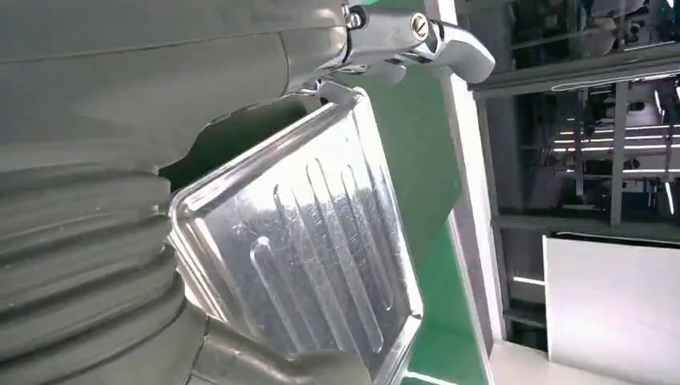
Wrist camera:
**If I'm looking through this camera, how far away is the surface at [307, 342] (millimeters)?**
307 millimeters

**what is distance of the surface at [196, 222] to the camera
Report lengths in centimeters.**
21.5 centimeters

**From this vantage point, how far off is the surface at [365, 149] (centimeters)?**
36.0 centimeters

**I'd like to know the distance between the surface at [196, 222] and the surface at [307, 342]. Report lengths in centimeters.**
16.0 centimeters

